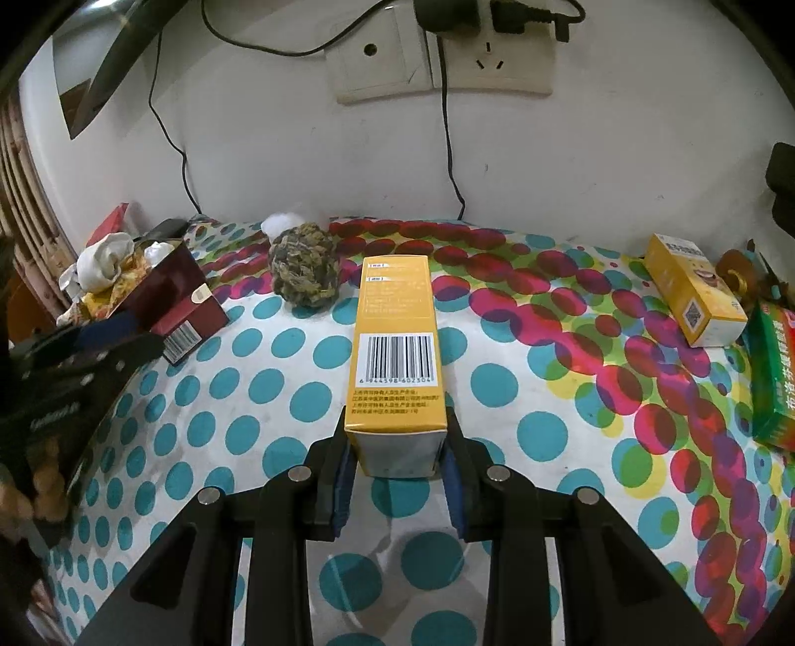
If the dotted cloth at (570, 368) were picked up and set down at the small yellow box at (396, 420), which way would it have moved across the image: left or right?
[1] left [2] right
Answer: [1]
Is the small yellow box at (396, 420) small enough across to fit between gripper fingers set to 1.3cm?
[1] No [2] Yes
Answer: [1]
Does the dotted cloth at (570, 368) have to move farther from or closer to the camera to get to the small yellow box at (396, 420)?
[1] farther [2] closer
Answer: [2]
